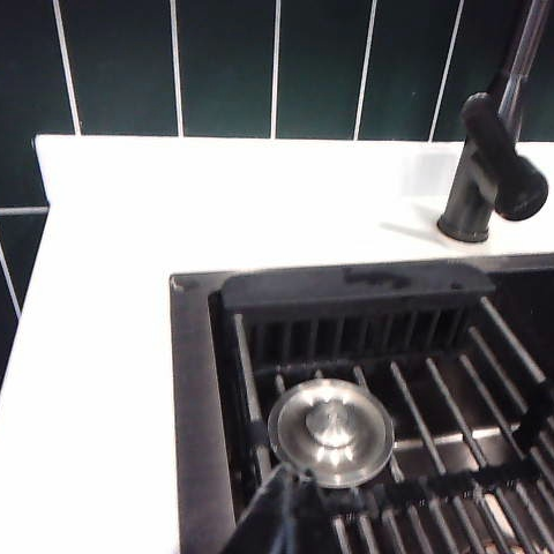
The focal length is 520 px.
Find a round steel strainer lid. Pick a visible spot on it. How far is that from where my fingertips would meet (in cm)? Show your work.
Where the fingertips would meet: at (295, 488), depth ≈ 9.5 cm
Round steel strainer lid: at (330, 429), depth ≈ 34.7 cm
Forward = object depth - fingertip depth = 34.7 - 9.5 = 25.2 cm
Right of the fingertips ≈ -0.2 cm
Down from the fingertips ≈ 6.2 cm
Straight-line distance = √(forward² + right² + down²) = √(25.2² + (-0.2)² + 6.2²) = 26.0 cm
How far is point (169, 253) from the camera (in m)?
0.400
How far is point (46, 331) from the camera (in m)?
0.316
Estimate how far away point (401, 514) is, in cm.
32.7
